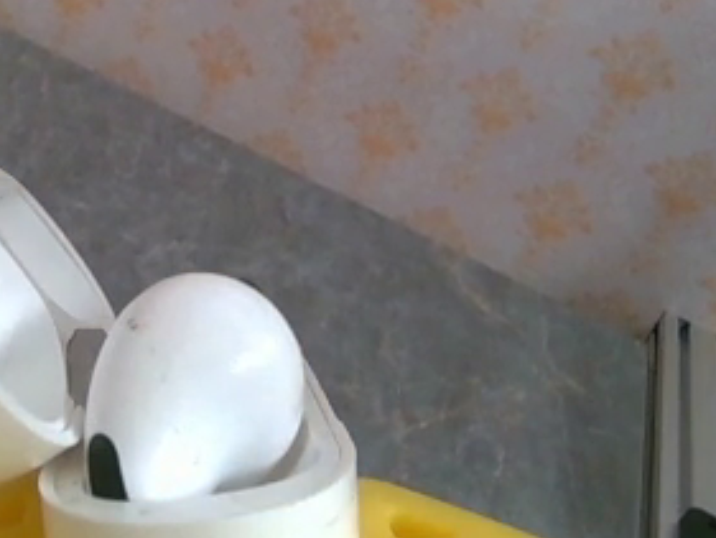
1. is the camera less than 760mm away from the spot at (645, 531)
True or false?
true
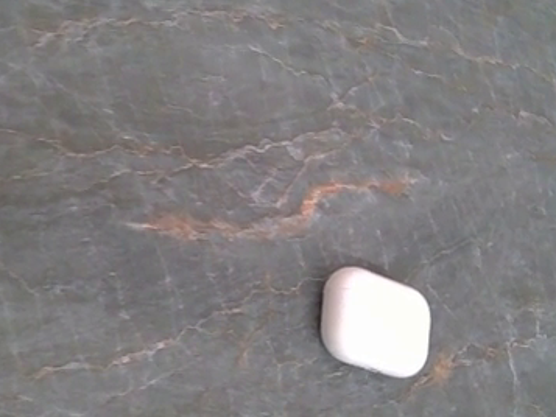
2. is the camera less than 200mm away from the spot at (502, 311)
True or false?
false
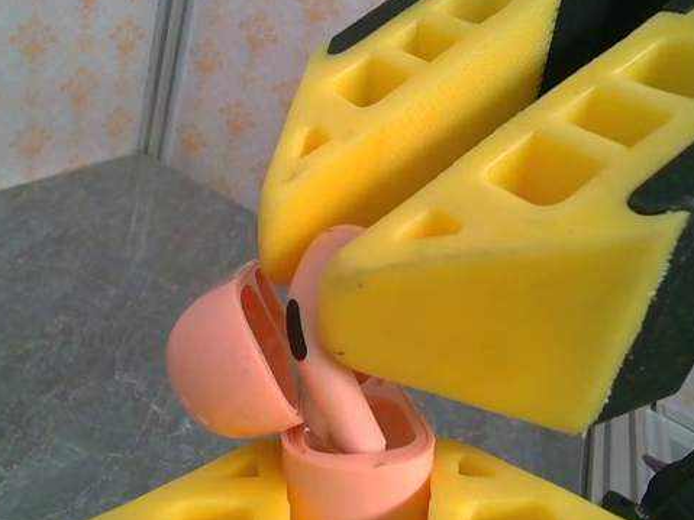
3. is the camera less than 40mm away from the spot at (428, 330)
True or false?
false
